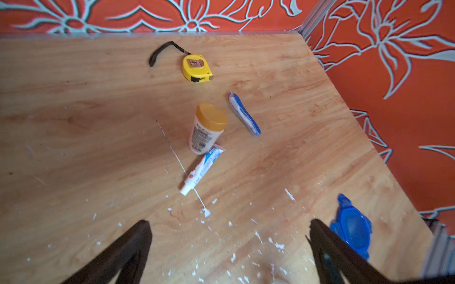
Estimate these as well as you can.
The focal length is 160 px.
The lateral shift required before the jaws line up with the small bottle located at 211,119 is 2.3 centimeters left.
For the TCP to aim directly at the tape measure located at 196,71, the required in-plane correction is 6.9 centimeters left and 5.3 centimeters up.
Ignoring sideways offset, the toothpaste located at 212,155 is ahead of the fingertips along the tool axis by 17.7 centimeters.
Measured in the wrist cam image, the small bottle located at 211,119's vertical distance from the end effector's aim line is 1.9 centimeters up.
In the gripper's forward direction, the gap from the tips to the tape measure located at 196,71 measures 29.1 centimeters.
With respect to the fingers, the toothpaste located at 212,155 is located on the left.
In the gripper's forward direction, the gap from the tips to the small bottle located at 211,119 measures 11.8 centimeters.
